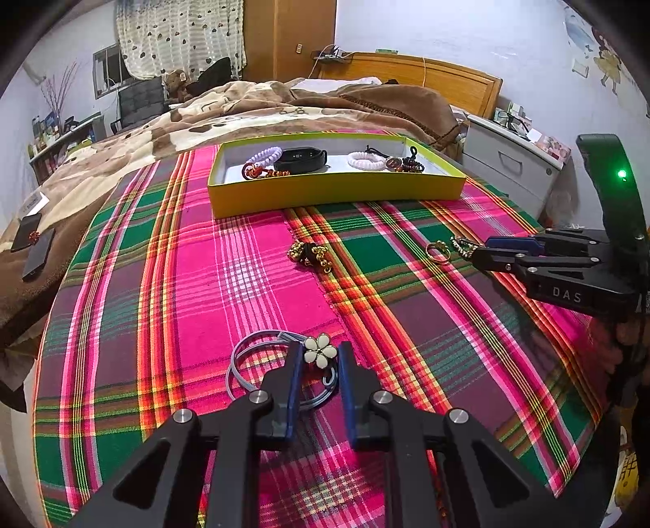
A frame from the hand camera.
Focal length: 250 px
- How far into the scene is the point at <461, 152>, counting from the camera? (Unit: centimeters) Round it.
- 77 cm
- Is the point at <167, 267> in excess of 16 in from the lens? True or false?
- false
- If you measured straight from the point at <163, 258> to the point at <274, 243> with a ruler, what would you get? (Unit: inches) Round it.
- 4 in
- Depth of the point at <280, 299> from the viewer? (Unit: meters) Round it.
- 0.15 m
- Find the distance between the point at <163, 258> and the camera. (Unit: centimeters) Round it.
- 17 cm
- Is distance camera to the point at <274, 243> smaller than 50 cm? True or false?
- true
